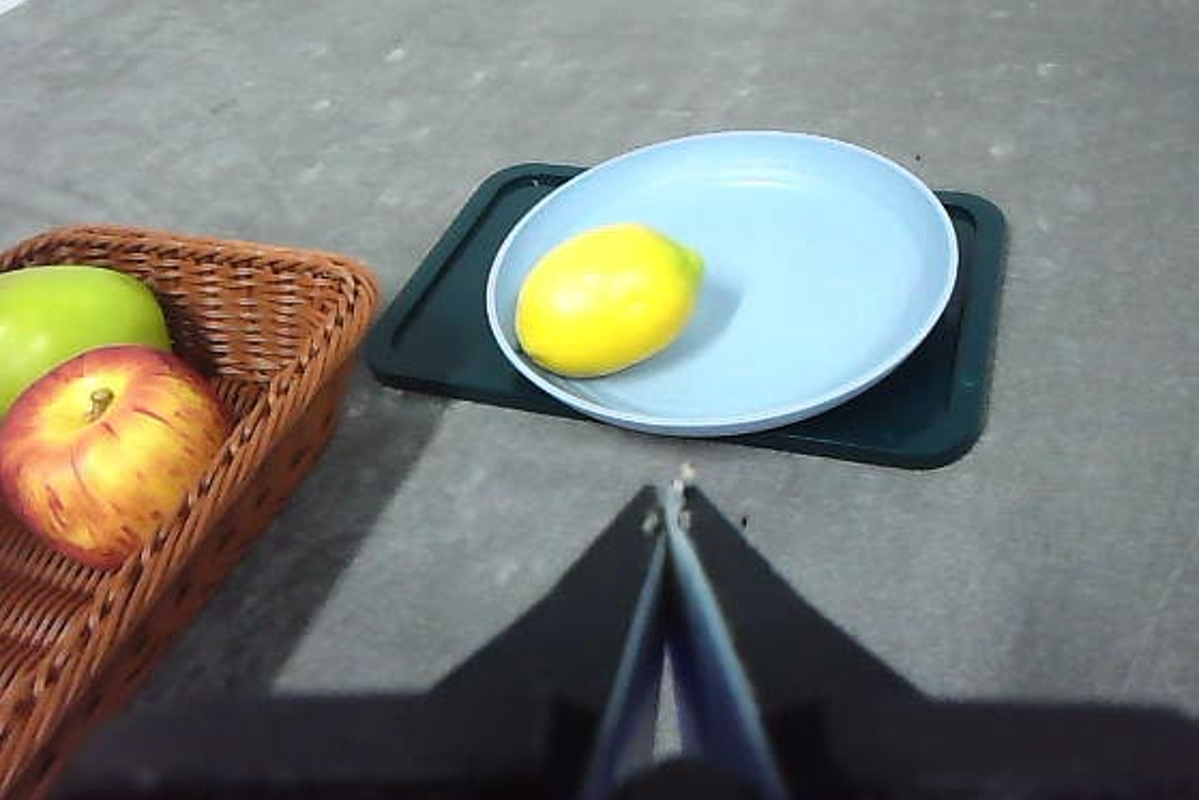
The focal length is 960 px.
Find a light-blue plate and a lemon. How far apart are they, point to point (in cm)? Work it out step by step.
Light-blue plate: pixel (846, 262), depth: about 42.7 cm
Lemon: pixel (605, 297), depth: about 36.7 cm
Gap in the image plane: about 10.4 cm
Depth gap = 42.7 - 36.7 = 6.0 cm
Straight-line distance = sqrt(gap in the image plane^2 + depth gap^2) = sqrt(10.4^2 + 6.0^2) = 12.0 cm
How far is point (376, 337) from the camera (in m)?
0.441
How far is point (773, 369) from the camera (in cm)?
39.0
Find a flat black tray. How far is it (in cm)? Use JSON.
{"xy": [942, 402], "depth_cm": 37.0}
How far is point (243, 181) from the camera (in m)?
0.578
